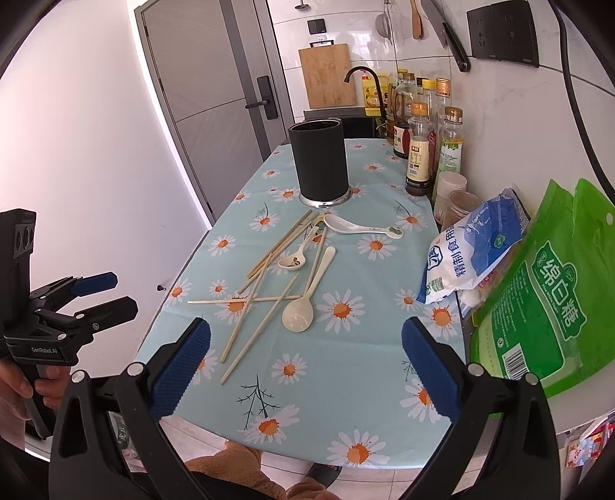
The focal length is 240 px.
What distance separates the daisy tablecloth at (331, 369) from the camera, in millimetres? approximately 251 millimetres
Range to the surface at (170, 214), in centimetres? approximately 154.8 centimetres
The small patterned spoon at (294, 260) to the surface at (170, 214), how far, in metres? approximately 1.561 metres
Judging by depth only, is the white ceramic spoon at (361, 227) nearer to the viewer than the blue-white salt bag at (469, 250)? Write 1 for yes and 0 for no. 0
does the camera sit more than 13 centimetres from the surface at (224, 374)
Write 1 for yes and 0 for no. 1
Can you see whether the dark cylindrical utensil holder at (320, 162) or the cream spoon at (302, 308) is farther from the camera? the dark cylindrical utensil holder
